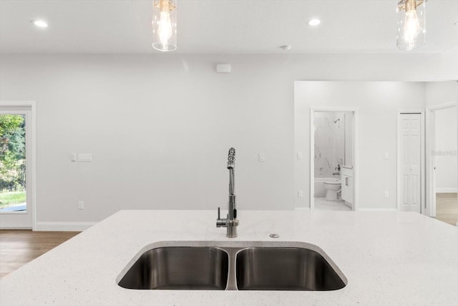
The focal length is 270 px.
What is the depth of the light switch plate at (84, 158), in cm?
399.6
